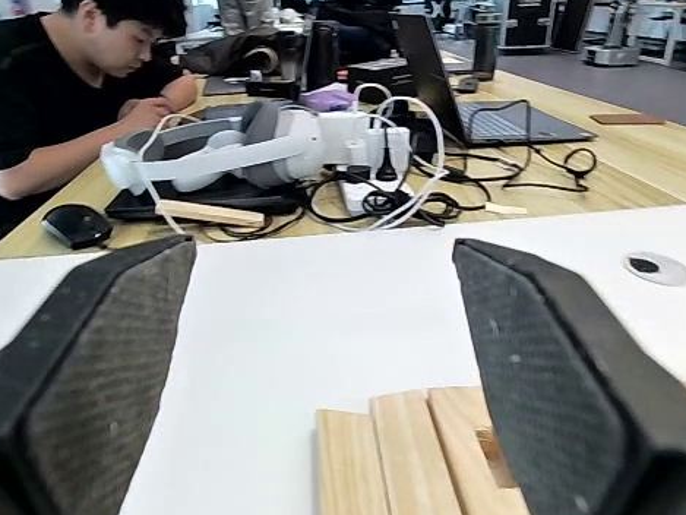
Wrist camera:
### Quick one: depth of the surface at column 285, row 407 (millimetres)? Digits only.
318

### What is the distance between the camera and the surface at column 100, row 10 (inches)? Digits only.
32.5

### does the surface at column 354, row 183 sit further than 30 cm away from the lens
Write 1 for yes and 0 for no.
1

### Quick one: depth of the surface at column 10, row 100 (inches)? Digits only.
31.8

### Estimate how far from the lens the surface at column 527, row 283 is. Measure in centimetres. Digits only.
7.1

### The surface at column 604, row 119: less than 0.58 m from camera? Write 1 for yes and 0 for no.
0

